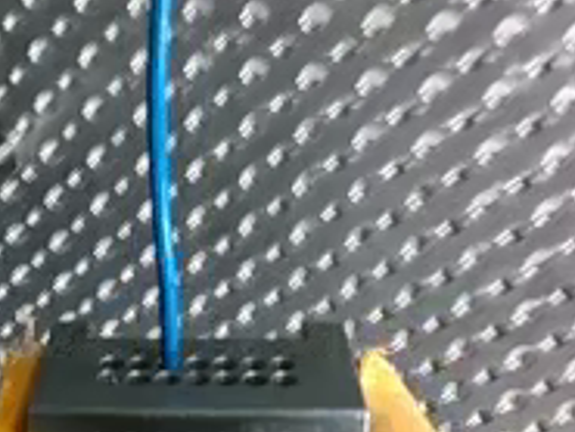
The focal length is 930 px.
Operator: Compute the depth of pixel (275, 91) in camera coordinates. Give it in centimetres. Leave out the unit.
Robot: 32.4
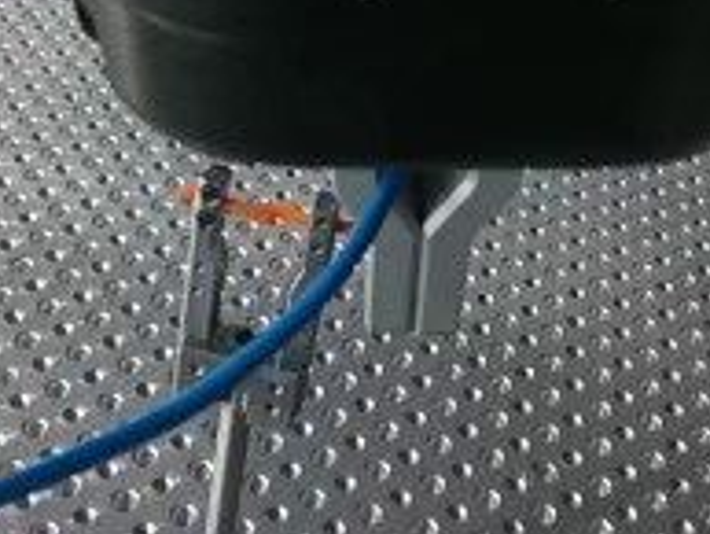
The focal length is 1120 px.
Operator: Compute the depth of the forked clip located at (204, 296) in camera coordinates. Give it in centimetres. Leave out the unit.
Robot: 25.2
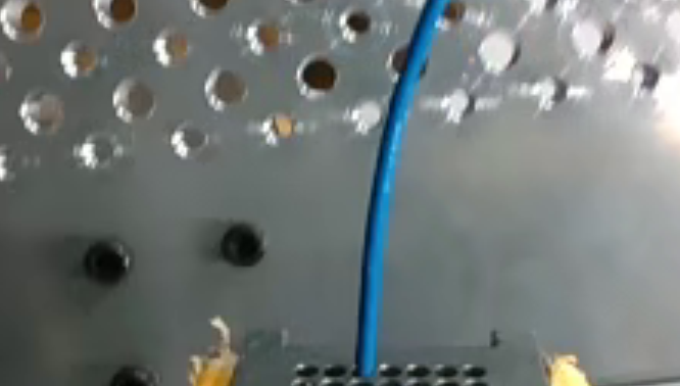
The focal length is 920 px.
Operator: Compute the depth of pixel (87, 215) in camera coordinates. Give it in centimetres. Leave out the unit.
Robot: 20.8
